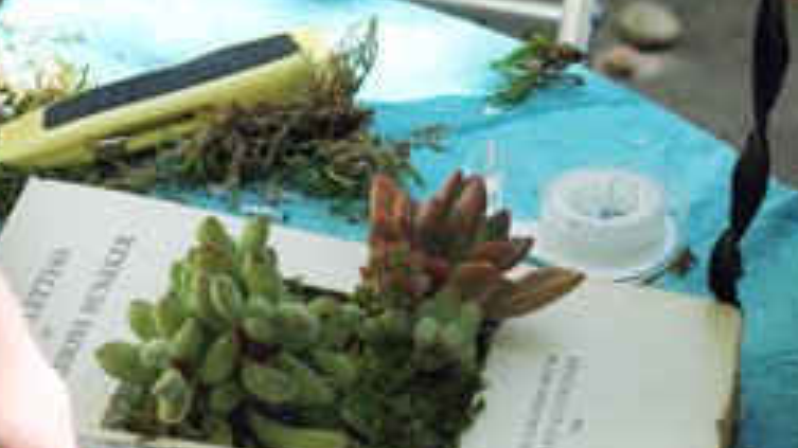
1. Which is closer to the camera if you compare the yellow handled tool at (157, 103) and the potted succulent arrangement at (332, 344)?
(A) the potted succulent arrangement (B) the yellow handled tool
A
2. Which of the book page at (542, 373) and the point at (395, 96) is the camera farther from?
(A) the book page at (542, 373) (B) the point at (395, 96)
B
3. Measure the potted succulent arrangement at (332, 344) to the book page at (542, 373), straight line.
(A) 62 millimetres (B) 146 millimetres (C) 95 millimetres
A
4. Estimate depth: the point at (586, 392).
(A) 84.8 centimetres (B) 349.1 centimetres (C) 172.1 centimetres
A
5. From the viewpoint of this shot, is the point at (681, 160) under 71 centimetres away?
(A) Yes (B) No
B
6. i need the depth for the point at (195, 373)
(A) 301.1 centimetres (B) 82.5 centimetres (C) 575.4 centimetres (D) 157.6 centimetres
B
